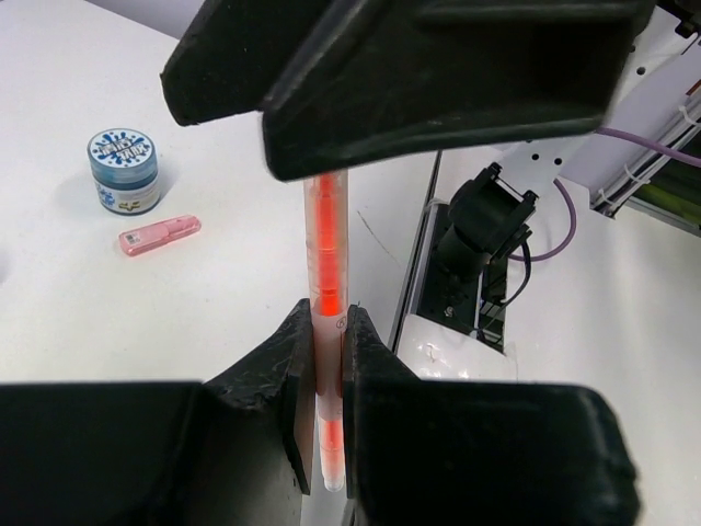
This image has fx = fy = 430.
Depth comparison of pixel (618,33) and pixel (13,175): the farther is pixel (13,175).
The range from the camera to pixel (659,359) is 57.1 cm.
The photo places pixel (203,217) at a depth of 50.5 cm.
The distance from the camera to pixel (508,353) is 51.1 cm.
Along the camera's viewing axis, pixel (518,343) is 52.4 cm out.
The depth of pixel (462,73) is 8.2 cm.
